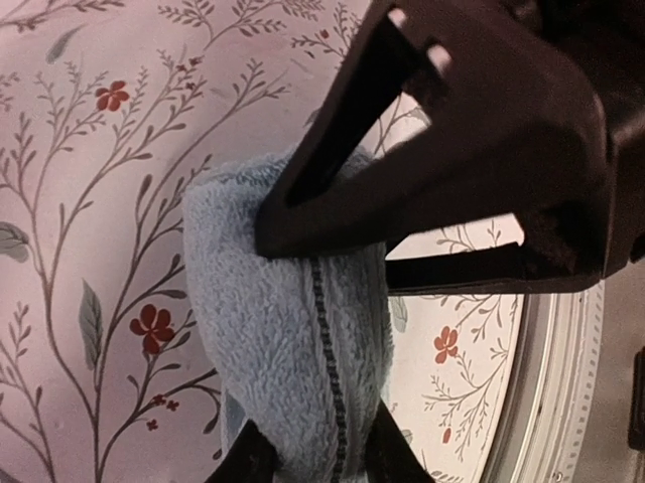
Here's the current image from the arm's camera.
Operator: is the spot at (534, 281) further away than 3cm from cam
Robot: yes
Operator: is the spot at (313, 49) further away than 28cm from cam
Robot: no
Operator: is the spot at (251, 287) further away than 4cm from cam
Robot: yes
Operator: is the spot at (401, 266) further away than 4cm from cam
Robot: yes
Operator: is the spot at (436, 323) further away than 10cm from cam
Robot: yes
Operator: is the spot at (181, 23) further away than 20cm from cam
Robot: no
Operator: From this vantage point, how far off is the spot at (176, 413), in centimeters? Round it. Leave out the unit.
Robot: 10
